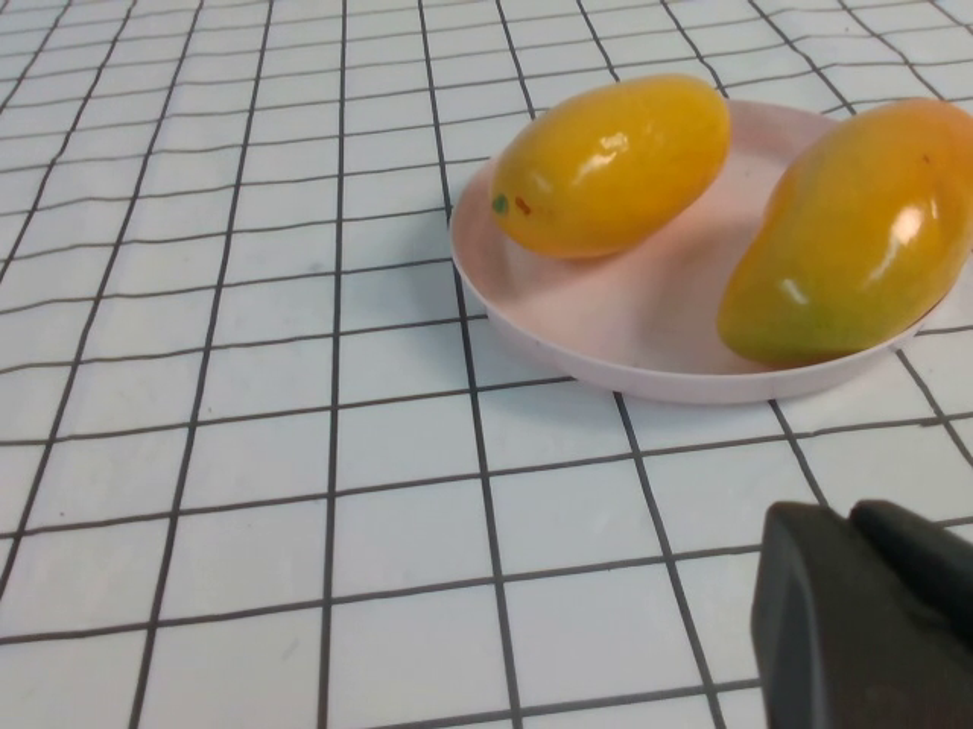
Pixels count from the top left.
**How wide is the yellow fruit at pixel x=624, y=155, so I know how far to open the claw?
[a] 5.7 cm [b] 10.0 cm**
[a]

